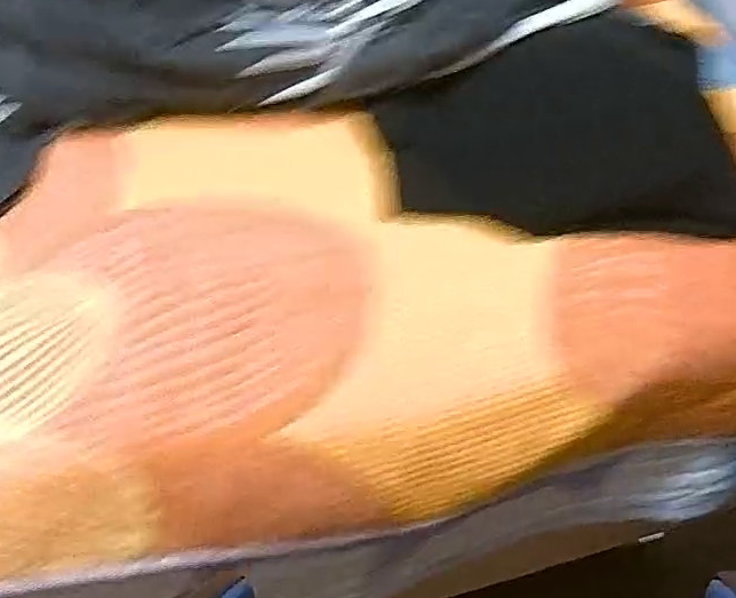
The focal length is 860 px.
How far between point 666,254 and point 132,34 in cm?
34.4

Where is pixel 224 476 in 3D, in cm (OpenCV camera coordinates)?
(-6.5, 7.7, 37.0)

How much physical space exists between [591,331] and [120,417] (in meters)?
0.235

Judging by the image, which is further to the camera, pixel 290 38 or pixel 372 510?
pixel 290 38

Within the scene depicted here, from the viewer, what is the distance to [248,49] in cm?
50.6

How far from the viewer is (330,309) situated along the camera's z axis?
0.420m

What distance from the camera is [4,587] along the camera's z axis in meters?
0.348

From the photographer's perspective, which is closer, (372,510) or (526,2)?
(372,510)

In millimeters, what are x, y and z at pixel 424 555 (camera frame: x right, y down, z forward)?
(29, 138, 449)

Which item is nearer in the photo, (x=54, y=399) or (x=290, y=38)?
(x=54, y=399)

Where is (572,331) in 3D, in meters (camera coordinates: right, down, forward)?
(0.103, 0.016, 0.427)

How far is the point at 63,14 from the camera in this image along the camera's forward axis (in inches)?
19.52

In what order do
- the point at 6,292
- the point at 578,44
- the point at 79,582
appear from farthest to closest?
1. the point at 578,44
2. the point at 6,292
3. the point at 79,582

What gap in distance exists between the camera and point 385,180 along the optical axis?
1.572ft

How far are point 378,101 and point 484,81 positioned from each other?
6.4 centimetres

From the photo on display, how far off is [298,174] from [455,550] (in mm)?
230

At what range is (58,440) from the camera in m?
0.360

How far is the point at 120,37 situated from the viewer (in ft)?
1.632

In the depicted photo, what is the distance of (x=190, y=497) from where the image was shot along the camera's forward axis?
0.366 m

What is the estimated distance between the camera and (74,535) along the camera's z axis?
0.354 meters

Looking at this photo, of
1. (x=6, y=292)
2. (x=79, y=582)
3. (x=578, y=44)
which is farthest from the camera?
(x=578, y=44)

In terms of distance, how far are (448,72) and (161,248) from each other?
0.204 meters

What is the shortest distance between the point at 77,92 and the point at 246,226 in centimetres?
15.0
